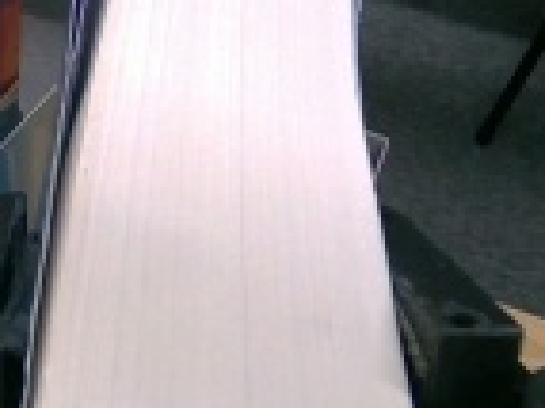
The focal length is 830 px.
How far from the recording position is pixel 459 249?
1327 mm

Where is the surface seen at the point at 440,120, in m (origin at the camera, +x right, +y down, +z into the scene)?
(0.278, -0.145, 1.515)

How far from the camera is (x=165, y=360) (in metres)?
0.072

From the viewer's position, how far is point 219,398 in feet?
0.232

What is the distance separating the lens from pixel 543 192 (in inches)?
57.00

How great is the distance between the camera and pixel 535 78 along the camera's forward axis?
1.639 meters

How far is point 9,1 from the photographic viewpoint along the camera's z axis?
0.194 m

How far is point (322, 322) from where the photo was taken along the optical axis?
77 mm

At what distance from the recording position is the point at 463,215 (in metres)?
1.377

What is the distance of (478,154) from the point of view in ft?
4.841
